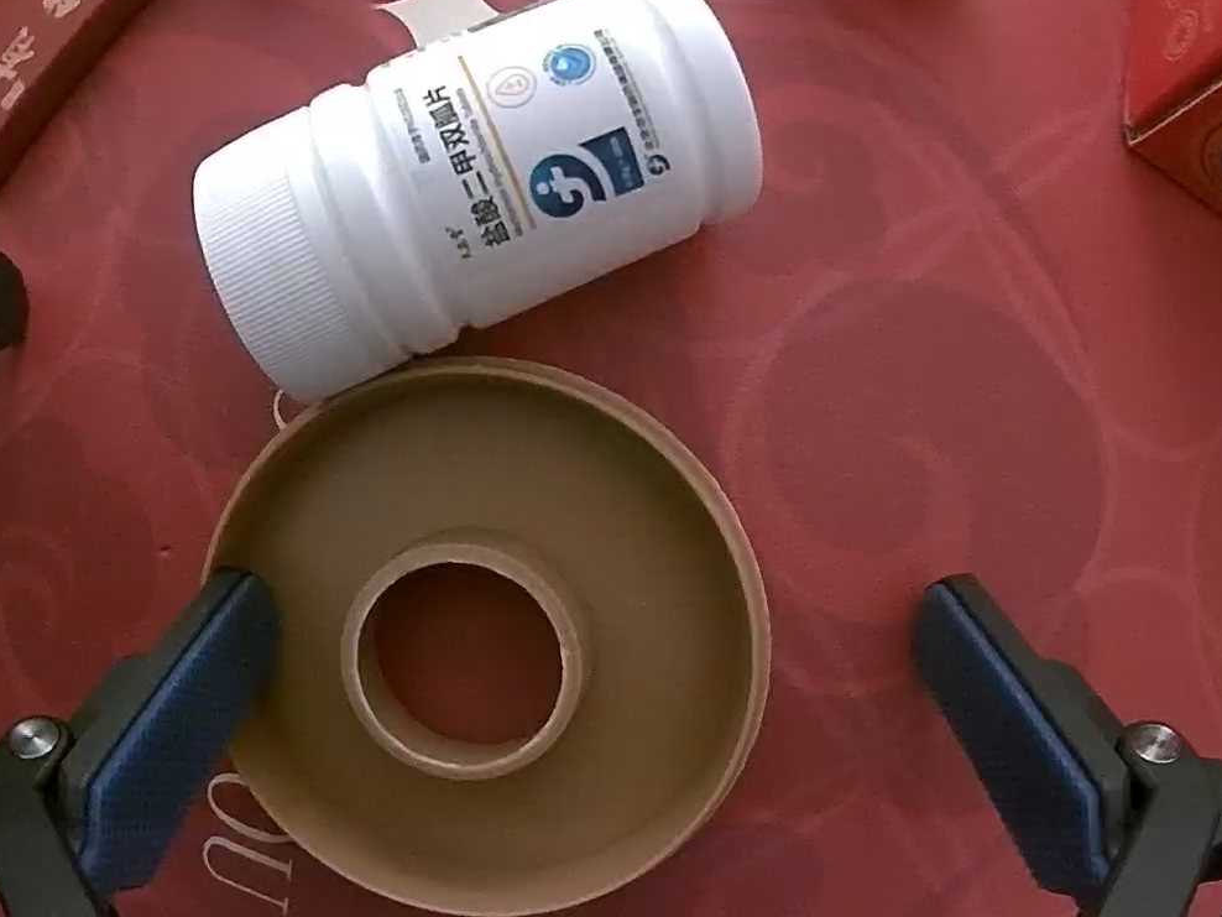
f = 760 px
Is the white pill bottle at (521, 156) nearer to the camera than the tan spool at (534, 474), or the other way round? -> white pill bottle
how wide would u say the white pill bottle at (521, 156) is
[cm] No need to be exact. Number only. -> 4
